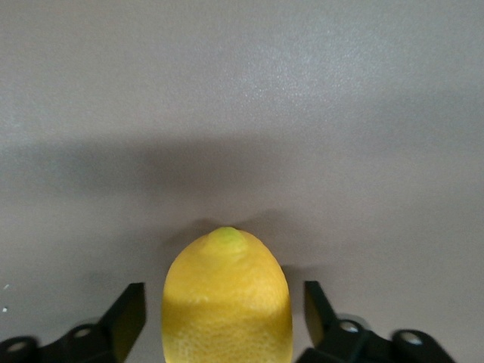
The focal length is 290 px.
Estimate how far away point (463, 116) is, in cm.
15.3
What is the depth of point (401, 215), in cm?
16.4
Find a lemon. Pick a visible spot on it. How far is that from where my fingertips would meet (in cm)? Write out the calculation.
Where the fingertips would meet: pixel (224, 289), depth ≈ 16.4 cm
Lemon: pixel (225, 304), depth ≈ 11.8 cm
Forward = object depth − fingertip depth = 11.8 − 16.4 = -4.6 cm
Right of the fingertips ≈ 0.3 cm
Down from the fingertips ≈ -1.0 cm
Distance = √(forward² + right² + down²) = √((-4.6)² + 0.3² + (-1.0)²) = 4.7 cm
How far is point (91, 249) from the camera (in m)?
0.161
